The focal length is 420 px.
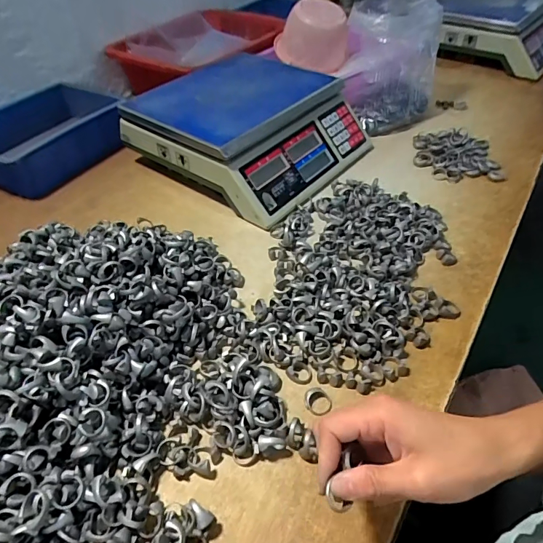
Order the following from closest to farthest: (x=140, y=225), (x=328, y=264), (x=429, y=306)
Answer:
(x=429, y=306) < (x=328, y=264) < (x=140, y=225)

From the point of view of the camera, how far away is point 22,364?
0.363m

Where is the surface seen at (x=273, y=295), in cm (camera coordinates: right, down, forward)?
(0.2, 2.7, 48.2)

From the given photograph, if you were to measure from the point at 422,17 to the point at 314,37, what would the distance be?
0.654ft

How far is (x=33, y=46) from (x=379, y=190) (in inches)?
23.36

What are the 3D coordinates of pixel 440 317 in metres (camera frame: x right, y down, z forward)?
(0.185, 0.050, 0.462)

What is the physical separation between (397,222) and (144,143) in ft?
1.277

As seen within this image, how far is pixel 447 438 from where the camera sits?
0.807 feet

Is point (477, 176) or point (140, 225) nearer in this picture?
point (140, 225)

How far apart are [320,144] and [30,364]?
49.6cm

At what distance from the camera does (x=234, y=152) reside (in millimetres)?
547

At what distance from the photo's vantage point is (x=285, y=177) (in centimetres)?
60.1

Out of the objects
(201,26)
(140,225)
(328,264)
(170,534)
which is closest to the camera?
(170,534)

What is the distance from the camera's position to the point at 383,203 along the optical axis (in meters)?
0.597

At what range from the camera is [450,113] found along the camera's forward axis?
0.815m

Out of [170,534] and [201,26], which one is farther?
[201,26]

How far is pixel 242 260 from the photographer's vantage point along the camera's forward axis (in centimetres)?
54.0

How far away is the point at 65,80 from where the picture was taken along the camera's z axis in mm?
773

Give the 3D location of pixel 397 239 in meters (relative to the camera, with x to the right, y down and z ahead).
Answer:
(0.160, -0.040, 0.535)

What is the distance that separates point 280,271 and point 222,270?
0.069 meters

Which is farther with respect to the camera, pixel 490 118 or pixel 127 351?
pixel 490 118

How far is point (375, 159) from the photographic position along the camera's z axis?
0.704 m

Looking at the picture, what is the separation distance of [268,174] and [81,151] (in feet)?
1.003
